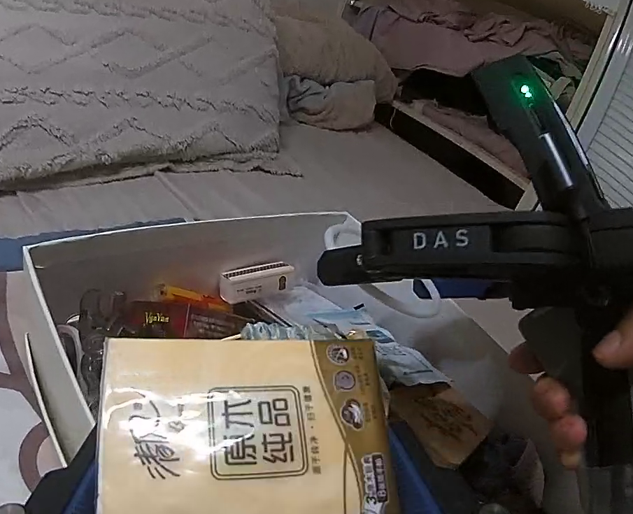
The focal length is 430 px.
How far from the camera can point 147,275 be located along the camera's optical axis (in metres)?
0.258

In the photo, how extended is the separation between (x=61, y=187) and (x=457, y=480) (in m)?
0.539

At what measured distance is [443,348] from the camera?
1.032 ft

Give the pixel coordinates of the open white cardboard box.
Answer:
(56, 327)

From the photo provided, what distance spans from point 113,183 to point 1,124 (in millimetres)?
172

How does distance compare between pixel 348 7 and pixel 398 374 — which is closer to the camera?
pixel 398 374

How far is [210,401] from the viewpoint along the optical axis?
0.307 ft

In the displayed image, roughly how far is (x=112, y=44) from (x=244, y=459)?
59.9cm

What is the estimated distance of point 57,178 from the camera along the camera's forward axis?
46.6 cm

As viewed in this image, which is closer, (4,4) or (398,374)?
(398,374)

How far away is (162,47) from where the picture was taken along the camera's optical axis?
555 mm

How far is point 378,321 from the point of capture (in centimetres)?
35.5

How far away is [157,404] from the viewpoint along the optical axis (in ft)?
0.294

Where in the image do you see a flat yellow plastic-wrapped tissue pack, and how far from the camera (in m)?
[245,438], 0.090 m

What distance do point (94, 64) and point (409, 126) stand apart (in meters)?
0.930

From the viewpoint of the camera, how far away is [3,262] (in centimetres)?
29.1

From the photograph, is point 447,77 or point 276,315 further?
point 447,77

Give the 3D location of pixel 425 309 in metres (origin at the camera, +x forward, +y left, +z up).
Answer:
(0.325, -0.085, -0.039)

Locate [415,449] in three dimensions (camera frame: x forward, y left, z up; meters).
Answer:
(0.096, -0.026, -0.046)
